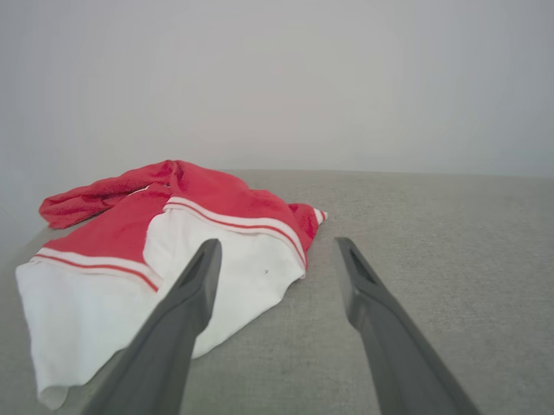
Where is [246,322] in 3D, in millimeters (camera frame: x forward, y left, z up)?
(206, 22, -85)

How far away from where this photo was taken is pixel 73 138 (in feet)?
2.065

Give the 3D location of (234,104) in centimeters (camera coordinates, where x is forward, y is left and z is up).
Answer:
(57.0, 8.4, 20.5)

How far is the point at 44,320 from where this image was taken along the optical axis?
0.198m

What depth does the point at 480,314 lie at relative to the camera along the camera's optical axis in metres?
0.203

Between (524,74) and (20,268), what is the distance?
0.791 metres

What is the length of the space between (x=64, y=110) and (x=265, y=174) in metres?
0.487

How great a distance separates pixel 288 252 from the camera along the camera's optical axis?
219mm

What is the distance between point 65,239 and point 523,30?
2.448ft

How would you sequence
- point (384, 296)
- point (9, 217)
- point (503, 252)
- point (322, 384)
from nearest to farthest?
point (384, 296) < point (322, 384) < point (503, 252) < point (9, 217)

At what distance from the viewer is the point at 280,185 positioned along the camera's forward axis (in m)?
0.390

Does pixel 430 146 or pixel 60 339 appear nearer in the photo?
pixel 60 339

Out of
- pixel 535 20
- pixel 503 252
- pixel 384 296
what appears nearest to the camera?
pixel 384 296

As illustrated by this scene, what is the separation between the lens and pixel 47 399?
16.7cm

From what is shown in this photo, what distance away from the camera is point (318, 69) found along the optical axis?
52.6 centimetres

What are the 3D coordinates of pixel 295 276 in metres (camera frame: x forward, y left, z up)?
(0.213, -0.015, -0.053)

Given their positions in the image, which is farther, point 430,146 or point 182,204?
point 430,146

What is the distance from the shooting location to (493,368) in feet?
0.565

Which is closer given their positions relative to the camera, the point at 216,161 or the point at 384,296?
the point at 384,296

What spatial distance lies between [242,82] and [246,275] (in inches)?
17.34

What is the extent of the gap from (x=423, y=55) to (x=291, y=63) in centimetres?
23.5

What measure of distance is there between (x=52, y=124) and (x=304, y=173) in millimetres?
575

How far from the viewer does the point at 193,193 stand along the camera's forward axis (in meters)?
0.290
